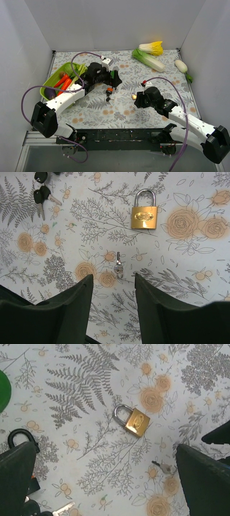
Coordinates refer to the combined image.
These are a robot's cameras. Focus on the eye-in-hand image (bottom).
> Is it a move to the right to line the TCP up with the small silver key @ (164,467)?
yep
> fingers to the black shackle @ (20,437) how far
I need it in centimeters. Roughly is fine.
20
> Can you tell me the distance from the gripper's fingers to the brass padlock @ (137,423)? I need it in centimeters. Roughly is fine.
22
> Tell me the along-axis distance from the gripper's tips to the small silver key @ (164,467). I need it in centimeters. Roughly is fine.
10
